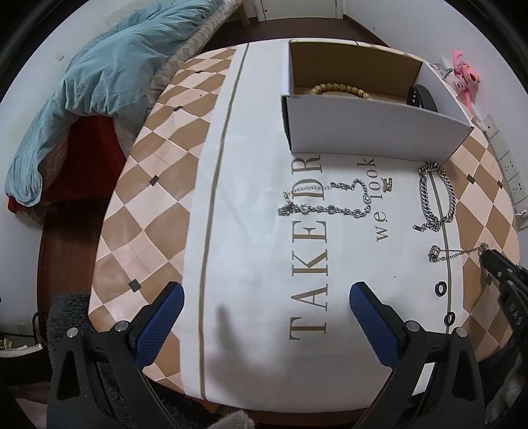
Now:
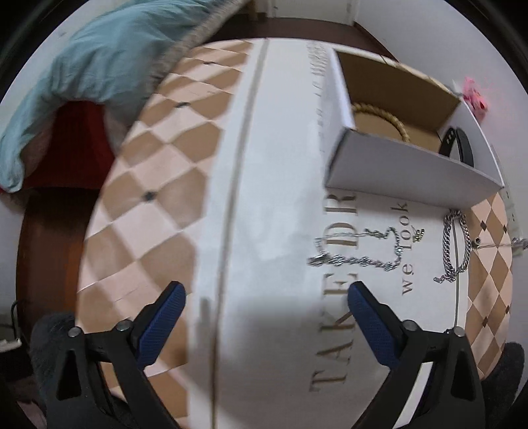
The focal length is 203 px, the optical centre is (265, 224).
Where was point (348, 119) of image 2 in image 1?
[286, 89]
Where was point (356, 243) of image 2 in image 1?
[323, 195]
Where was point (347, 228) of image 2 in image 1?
[313, 183]
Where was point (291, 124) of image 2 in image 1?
[264, 110]
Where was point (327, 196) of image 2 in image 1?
[294, 160]
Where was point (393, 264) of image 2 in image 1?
[362, 211]
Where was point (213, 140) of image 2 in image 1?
[203, 131]
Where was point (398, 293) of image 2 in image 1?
[372, 239]
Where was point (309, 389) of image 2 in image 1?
[288, 338]
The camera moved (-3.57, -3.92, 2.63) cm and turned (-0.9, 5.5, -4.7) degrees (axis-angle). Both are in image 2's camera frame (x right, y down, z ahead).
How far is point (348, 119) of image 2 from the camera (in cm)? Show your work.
Same point in image 1: (286, 89)
Lens distortion: too large to triangulate
Estimated depth ≈ 9.5 cm
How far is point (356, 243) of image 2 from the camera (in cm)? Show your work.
Same point in image 1: (323, 195)
Lens distortion: too large to triangulate
Estimated depth ≈ 14.5 cm
